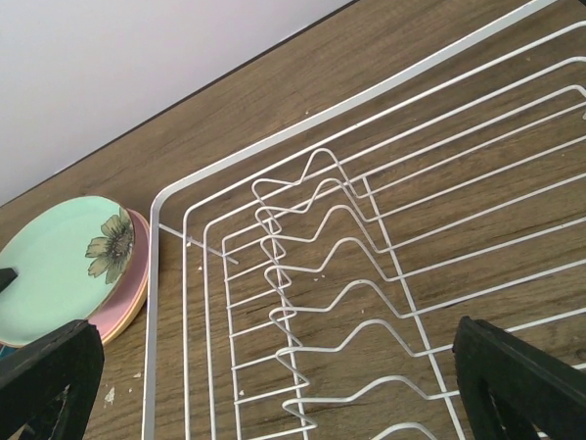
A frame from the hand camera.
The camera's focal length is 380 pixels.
**Question:** The gripper tips — how far from the light dish rack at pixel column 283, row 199?
a) 35 cm
b) 24 cm
c) 16 cm
**Answer:** a

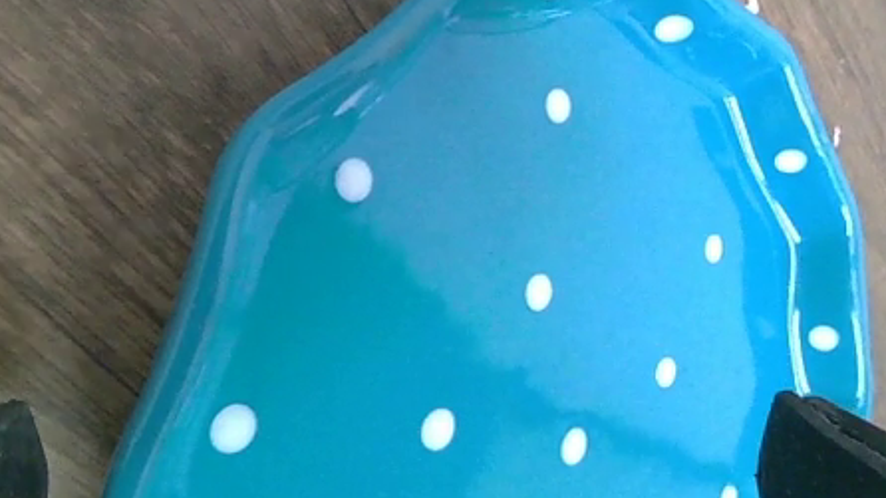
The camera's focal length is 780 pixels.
**Question:** The gripper tips — how far from the teal plate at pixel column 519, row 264?
a) 29 cm
b) 14 cm
c) 7 cm
**Answer:** c

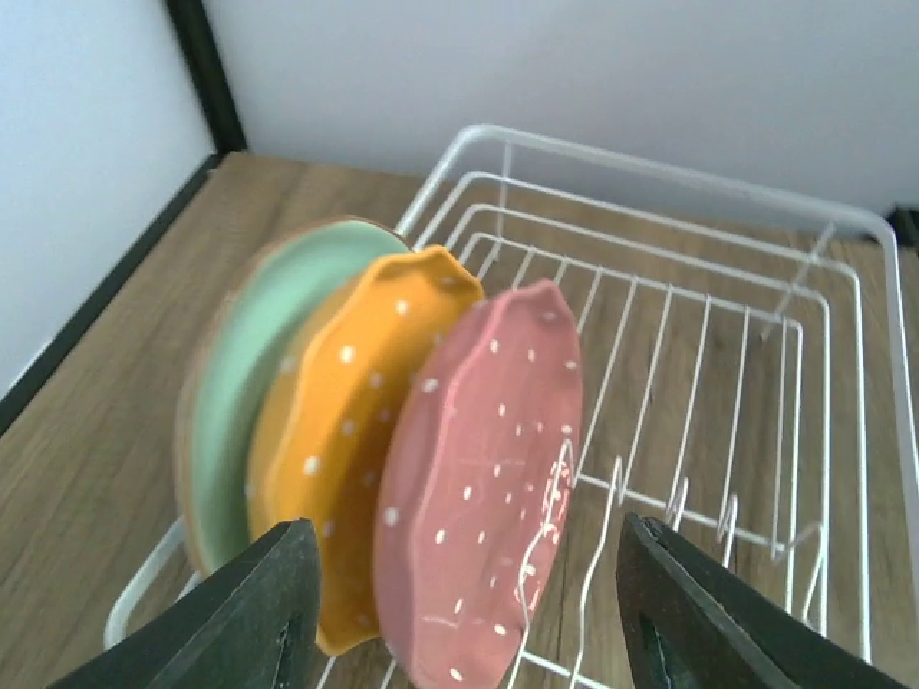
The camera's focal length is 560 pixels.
**Question:** The gripper tips — how far from the teal plate at pixel column 302, row 269?
a) 17 cm
b) 25 cm
c) 37 cm
**Answer:** a

